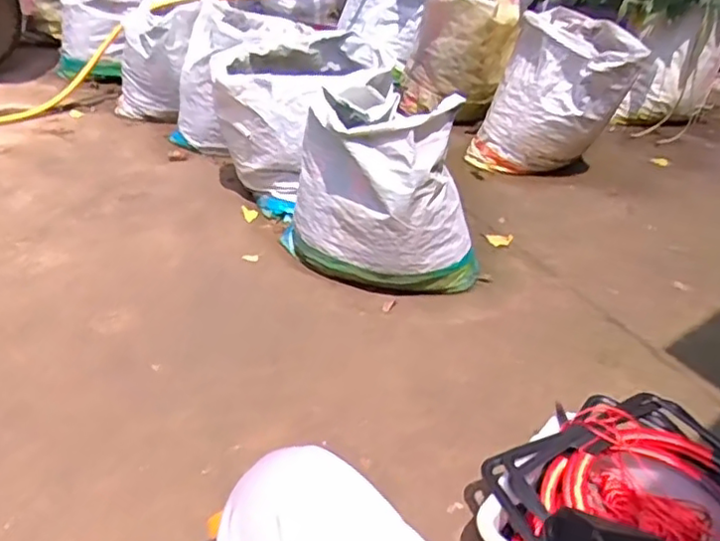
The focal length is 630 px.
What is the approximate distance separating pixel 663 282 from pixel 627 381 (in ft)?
1.34

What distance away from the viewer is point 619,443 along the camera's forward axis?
0.93m

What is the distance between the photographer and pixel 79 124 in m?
2.08

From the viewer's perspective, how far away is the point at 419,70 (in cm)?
234.7

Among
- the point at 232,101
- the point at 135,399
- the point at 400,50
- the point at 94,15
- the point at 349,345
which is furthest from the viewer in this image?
the point at 400,50

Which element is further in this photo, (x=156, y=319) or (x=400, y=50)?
(x=400, y=50)

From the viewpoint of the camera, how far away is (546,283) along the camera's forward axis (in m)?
1.51

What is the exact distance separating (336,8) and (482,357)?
2041mm

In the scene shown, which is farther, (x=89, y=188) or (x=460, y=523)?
(x=89, y=188)

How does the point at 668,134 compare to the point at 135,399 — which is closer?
the point at 135,399

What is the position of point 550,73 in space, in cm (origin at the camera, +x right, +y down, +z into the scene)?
(56.6, -58.6, 187.3)

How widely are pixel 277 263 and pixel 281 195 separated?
0.22 meters

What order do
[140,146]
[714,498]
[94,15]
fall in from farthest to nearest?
[94,15] → [140,146] → [714,498]

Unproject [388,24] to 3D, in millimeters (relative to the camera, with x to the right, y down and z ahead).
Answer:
(114, -972, 2488)

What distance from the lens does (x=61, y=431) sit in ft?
3.23

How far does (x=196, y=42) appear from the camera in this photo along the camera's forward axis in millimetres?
1924

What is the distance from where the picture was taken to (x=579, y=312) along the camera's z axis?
1412 millimetres

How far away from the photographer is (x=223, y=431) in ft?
3.44

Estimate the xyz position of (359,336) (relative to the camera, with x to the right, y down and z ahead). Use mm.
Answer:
(-2, 135, 1287)

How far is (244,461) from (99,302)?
513mm

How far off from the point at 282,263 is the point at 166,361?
0.43 metres

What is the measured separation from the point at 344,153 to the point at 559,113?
93.9cm

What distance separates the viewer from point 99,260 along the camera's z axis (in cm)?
139.4
